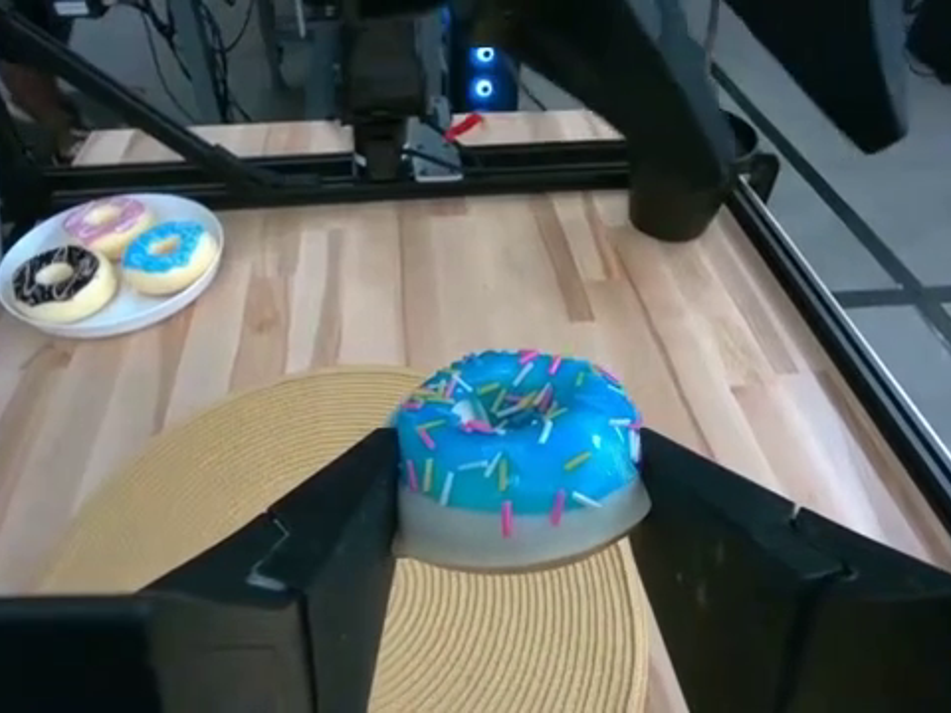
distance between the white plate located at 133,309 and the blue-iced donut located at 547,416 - 546 mm
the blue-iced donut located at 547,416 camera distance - 96 mm
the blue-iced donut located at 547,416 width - 34 mm
